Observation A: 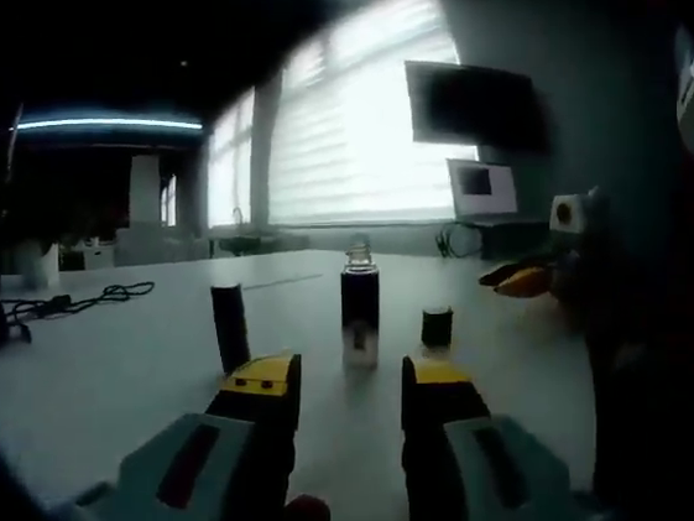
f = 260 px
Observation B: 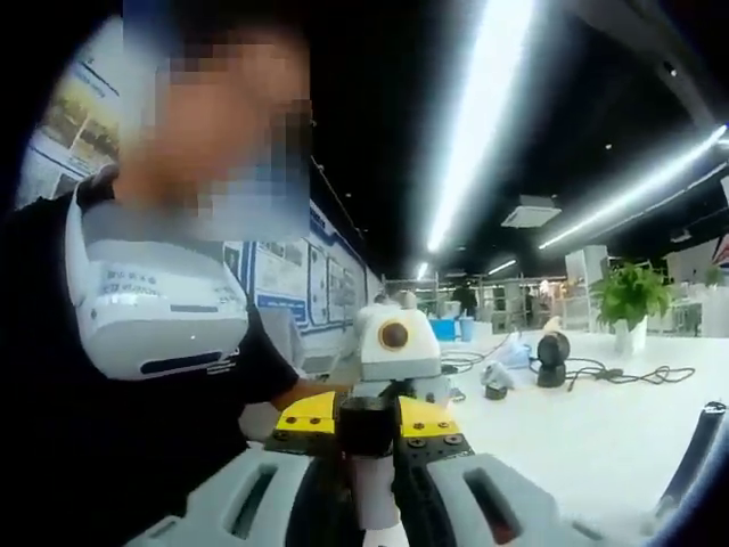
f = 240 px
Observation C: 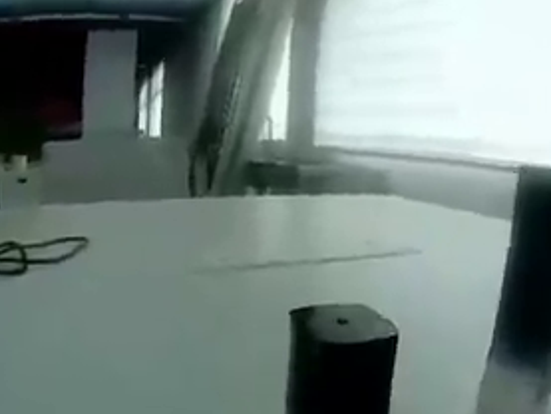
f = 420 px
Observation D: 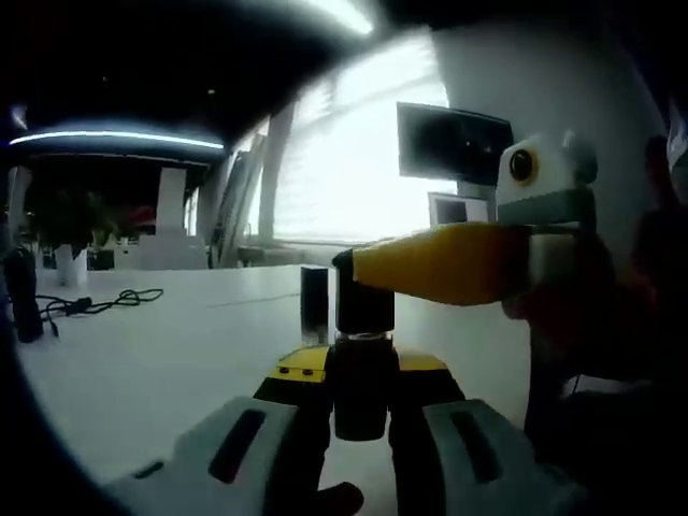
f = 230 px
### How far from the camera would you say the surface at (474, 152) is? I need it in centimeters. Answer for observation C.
135.8 centimeters

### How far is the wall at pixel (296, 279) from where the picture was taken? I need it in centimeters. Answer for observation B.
245.3 centimeters

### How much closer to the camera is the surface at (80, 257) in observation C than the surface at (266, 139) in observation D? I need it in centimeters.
179.3 centimeters

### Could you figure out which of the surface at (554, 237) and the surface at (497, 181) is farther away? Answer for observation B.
the surface at (554, 237)

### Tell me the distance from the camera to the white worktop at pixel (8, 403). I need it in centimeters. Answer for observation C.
16.8 centimeters

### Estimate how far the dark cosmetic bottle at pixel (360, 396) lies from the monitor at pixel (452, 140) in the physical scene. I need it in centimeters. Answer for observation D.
103.7 centimeters

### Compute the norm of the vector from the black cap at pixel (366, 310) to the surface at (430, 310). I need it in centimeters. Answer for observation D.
47.3 centimeters

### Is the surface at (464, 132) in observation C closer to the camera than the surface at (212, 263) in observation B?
no

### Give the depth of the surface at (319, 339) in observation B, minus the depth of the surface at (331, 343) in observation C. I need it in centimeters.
293.0 centimeters

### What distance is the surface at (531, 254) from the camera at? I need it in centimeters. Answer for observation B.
442.1 centimeters

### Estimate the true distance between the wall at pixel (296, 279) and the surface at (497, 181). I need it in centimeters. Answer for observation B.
286.5 centimeters

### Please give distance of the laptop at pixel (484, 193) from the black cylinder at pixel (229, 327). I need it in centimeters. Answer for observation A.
104.0 centimeters

